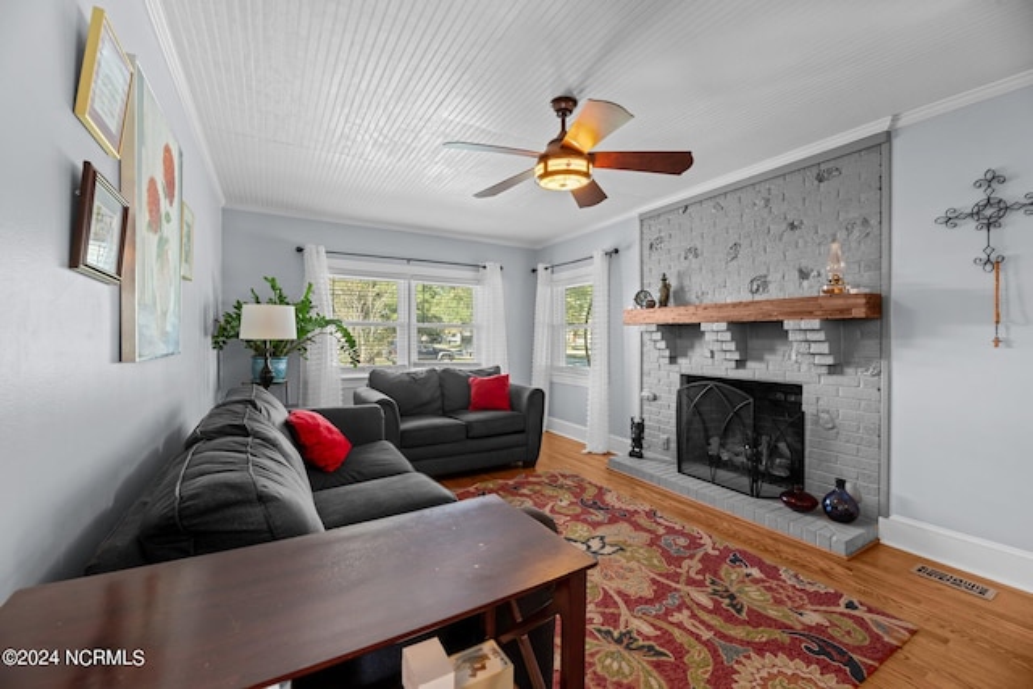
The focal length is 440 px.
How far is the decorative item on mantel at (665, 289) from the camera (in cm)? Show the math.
Endpoints: (666, 273), (662, 307)
Real span ≈ 30.9 cm
Span in pixels = √((666 - 662)² + (307 - 273)²) = 34 px
Distance = focal length × real span / span in pixels = 440 × 30.9 / 34 = 399.9 cm
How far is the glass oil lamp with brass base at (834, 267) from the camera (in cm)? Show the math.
Endpoints: (837, 240), (826, 294)
Real span ≈ 35.2 cm
Span in pixels = √((837 - 826)² + (294 - 240)²) = 55 px
Distance = focal length × real span / span in pixels = 440 × 35.2 / 55 = 281.6 cm
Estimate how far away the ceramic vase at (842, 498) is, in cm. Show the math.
Endpoints: (840, 478), (840, 523)
Real span ≈ 28.0 cm
Span in pixels = 523 - 478 = 45 px
Distance = focal length × real span / span in pixels = 440 × 28.0 / 45 = 273.8 cm
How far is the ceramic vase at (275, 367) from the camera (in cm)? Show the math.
Endpoints: (251, 369), (287, 369)
Real span ≈ 31.9 cm
Span in pixels = 287 - 251 = 36 px
Distance = focal length × real span / span in pixels = 440 × 31.9 / 36 = 389.9 cm
